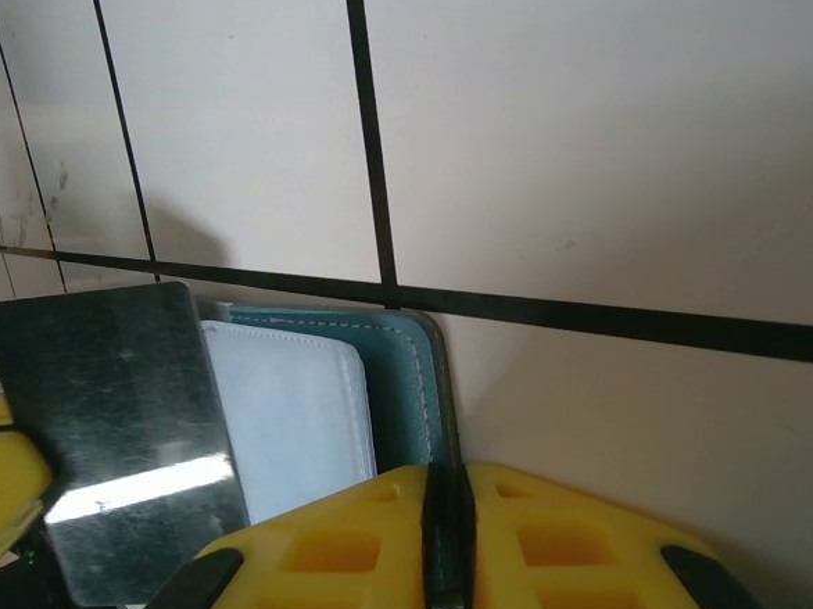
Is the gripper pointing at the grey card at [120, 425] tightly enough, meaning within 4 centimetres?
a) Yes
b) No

b)

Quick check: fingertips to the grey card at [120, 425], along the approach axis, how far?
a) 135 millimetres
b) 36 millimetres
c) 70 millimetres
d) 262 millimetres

b)

